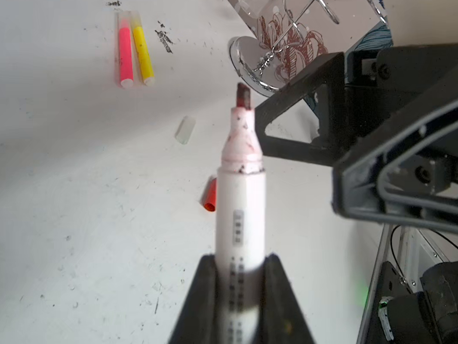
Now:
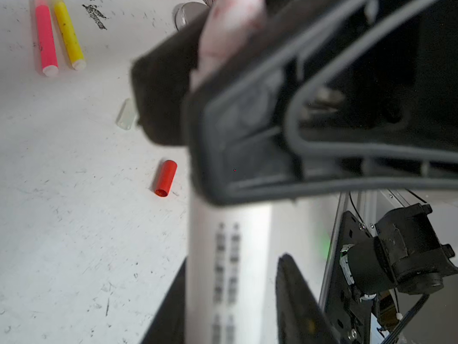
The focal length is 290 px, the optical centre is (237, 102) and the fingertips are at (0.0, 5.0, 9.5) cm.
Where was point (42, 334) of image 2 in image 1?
[102, 317]
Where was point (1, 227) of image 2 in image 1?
[78, 213]
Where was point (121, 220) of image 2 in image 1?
[173, 226]
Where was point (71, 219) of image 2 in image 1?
[133, 217]
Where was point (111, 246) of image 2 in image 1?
[163, 248]
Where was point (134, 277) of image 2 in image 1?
[181, 282]
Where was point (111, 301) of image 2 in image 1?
[160, 300]
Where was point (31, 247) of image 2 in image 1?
[99, 235]
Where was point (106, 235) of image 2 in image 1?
[160, 238]
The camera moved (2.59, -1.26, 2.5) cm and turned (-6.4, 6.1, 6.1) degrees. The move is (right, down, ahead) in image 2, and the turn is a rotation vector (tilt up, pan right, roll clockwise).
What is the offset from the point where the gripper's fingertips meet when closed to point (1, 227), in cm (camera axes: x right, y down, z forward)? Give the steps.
Same point in image 1: (78, 213)
Lens distortion: small
Corrected for the turn = (78, 213) rotated by (6.4, -6.1, -6.1) degrees = (54, 201)
Shift in x = 54 - 1 = 53 px
Pixels from centre = 54 - 237 = -183 px
Depth = (focal length * move right - pixels from centre * move ahead) / shift = (290 * 2.59 - (-183) * 2.5) / 53 = (751.1 - (-457.5)) / 53 = 1208.6 / 53 = 22.8 cm
Right of the camera: about -18.6 cm
Down from the camera: about 9.3 cm
Offset = (right, down, depth) - fingertips = (-18.6, 9.3, 22.8) - (0.0, 5.0, 9.5) = (-18.6, 4.3, 13.3) cm
Between the fingers? no
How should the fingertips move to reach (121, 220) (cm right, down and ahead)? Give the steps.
Same point in image 1: (173, 226)
Lens distortion: small
Corrected for the turn = (173, 226) rotated by (6.4, -6.1, -6.1) degrees = (155, 200)
Shift in x = 155 - 121 = 34 px
Pixels from centre = 155 - 237 = -82 px
Depth = (focal length * move right - pixels from centre * move ahead) / shift = (290 * 2.59 - (-82) * 2.5) / 34 = (751.1 - (-205)) / 34 = 956.1 / 34 = 28.1 cm
Right of the camera: about -11.3 cm
Down from the camera: about 10.7 cm
Offset = (right, down, depth) - fingertips = (-11.3, 10.7, 28.1) - (0.0, 5.0, 9.5) = (-11.3, 5.7, 18.6) cm
Between the fingers? no
